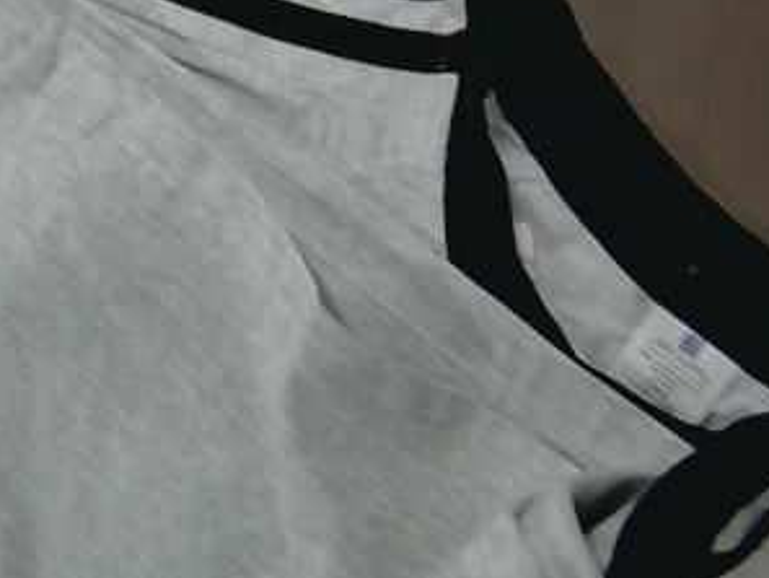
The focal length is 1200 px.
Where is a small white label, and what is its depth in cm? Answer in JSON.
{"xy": [671, 366], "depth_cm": 30.8}
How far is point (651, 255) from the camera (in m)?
0.31
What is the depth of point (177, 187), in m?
0.35
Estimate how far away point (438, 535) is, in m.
0.32
